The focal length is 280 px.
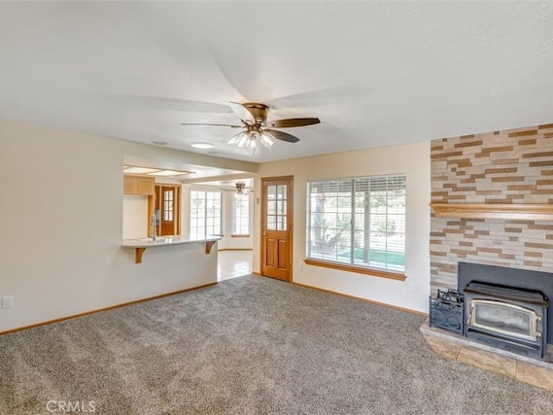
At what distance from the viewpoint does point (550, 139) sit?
287cm

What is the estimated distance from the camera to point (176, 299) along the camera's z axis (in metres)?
4.37

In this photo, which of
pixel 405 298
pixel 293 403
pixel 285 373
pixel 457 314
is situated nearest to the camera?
pixel 293 403

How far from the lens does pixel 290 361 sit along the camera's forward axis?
2.63 metres

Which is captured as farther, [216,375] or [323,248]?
[323,248]

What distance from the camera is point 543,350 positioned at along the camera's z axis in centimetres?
259

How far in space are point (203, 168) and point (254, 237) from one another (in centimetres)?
182

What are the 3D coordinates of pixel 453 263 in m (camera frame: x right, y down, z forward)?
(2.25, 0.72, 3.50)

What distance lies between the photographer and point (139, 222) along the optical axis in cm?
720

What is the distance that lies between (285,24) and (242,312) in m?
3.40

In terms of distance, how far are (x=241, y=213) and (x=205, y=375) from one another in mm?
7074

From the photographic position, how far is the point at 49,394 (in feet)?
7.16

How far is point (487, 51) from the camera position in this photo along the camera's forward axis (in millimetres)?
1593

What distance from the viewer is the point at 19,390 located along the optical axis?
2.23 meters

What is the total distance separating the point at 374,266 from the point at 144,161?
395 cm

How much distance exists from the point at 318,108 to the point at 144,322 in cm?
319

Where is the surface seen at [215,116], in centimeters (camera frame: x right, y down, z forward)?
(-60, -90, 281)

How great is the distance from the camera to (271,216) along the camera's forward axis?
226 inches

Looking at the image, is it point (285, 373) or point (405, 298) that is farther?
point (405, 298)

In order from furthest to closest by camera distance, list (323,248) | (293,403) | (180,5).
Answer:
(323,248) → (293,403) → (180,5)

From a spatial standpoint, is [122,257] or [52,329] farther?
[122,257]

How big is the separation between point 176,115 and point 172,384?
239cm

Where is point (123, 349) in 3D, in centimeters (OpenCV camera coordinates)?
(-150, 140, 285)
